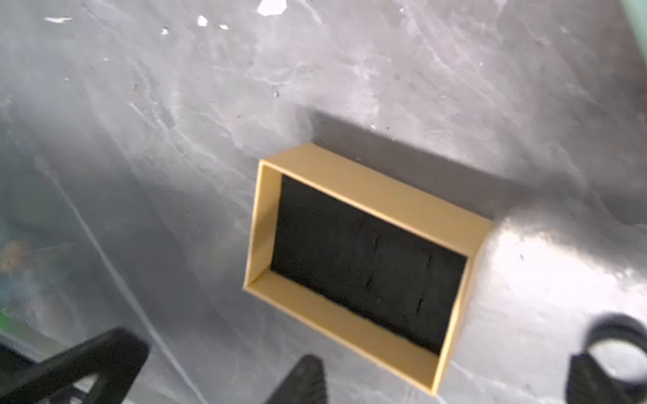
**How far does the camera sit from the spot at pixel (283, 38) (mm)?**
168

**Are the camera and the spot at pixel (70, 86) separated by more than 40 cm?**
no

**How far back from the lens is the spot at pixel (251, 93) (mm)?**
185

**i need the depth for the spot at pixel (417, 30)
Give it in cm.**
13.8

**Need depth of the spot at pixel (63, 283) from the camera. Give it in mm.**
296

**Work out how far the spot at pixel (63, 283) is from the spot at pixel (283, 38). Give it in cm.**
20.2

